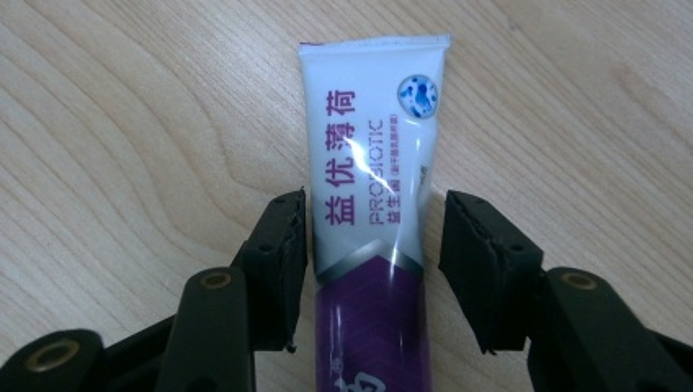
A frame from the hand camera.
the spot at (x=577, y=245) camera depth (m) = 0.11
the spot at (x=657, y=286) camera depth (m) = 0.11
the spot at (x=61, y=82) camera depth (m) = 0.12
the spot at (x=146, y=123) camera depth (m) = 0.12
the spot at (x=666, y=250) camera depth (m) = 0.11
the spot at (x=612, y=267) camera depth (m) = 0.11
